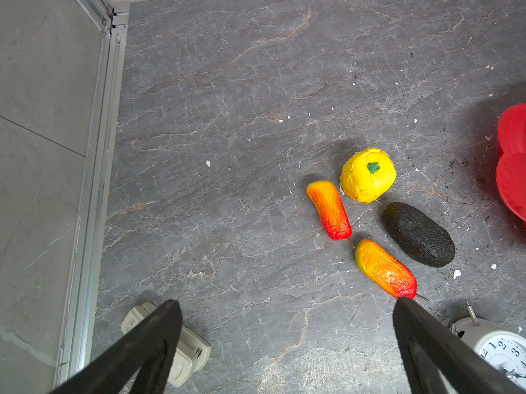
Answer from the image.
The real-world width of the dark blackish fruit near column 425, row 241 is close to 2 in.
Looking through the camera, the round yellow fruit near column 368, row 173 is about 10 in away.
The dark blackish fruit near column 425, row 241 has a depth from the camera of 10 in.
